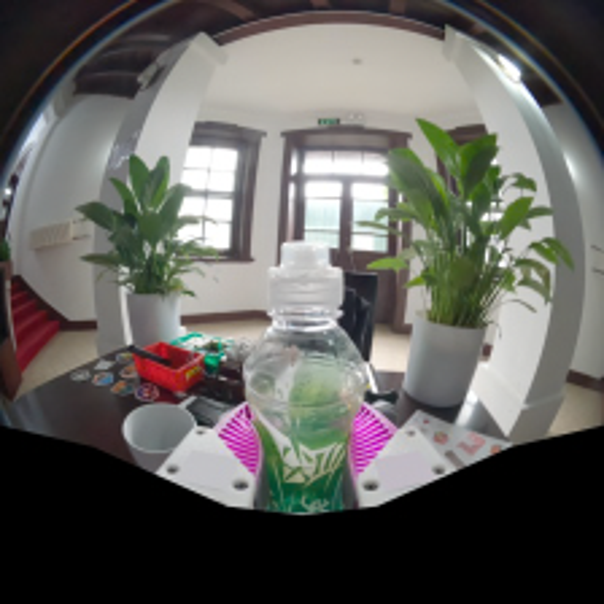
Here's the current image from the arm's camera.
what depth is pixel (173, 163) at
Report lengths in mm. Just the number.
1136
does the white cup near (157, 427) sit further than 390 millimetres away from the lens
no
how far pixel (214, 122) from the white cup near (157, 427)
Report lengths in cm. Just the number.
392.9
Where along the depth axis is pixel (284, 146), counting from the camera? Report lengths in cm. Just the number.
317.9
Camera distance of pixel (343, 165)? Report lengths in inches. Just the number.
129.4
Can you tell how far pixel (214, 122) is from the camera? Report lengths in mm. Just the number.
2602
